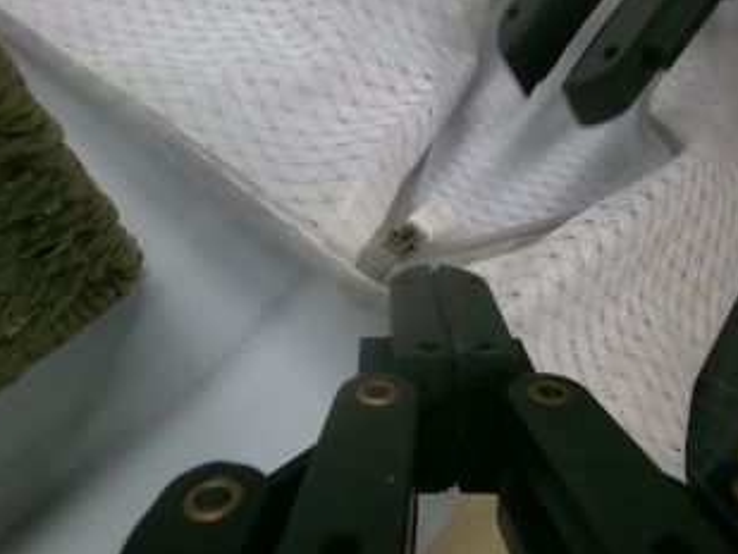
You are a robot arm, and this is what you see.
When you look at this photo, can you tell me which of the two, pixel column 469, row 32 or the zipper slider @ column 404, row 239, is positioned farther away from the camera that took it?

Pixel column 469, row 32

Estimate depth: pixel column 369, row 244.

0.130 m

Of pixel column 497, row 96 and pixel column 290, row 438, which lies nearer to the camera?

Pixel column 290, row 438

